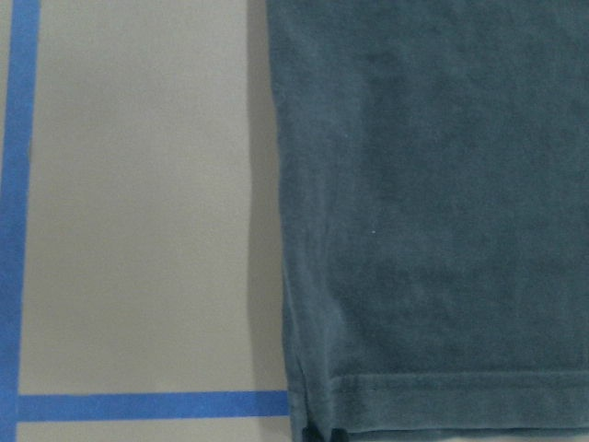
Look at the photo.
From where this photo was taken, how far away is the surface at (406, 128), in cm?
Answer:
~17.8 cm
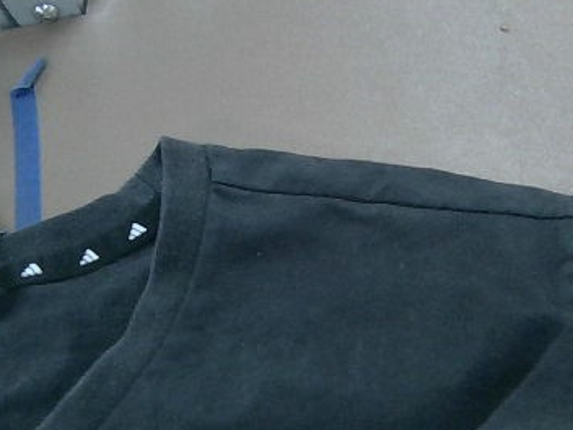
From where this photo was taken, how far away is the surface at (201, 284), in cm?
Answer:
~25.2 cm
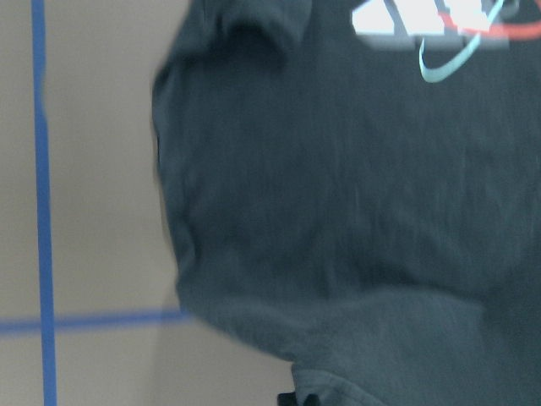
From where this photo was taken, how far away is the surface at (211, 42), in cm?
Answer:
~33.4 cm
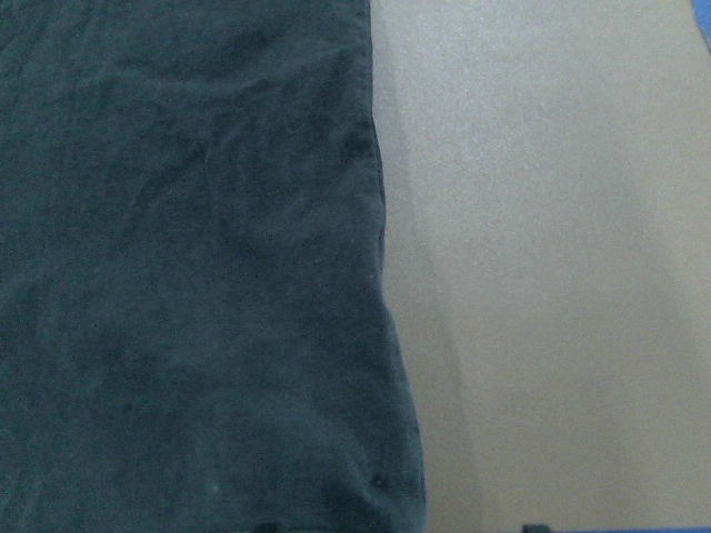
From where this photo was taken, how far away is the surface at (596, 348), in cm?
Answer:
~18.5 cm
